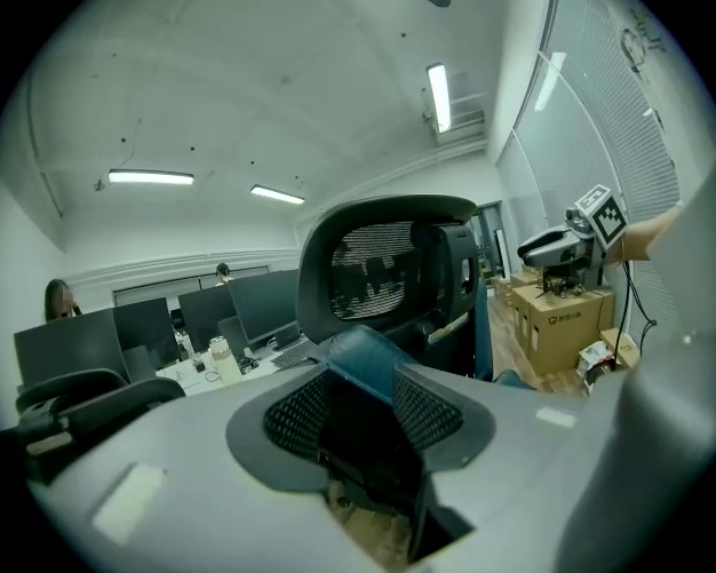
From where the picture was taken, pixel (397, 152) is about 288.9 cm away.
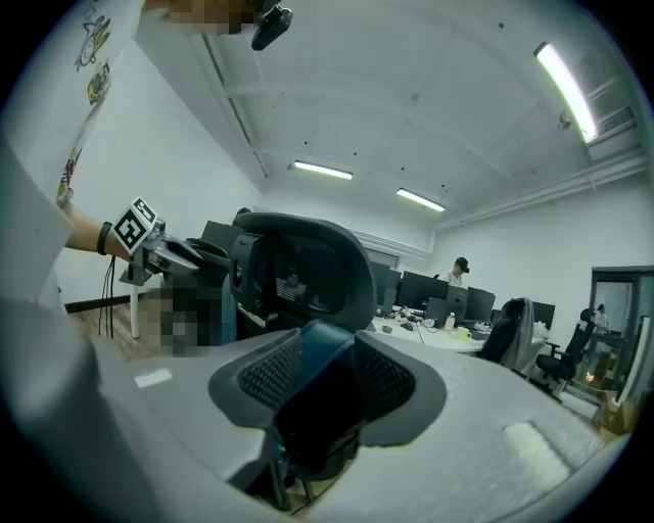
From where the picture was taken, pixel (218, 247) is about 70.1 cm away.
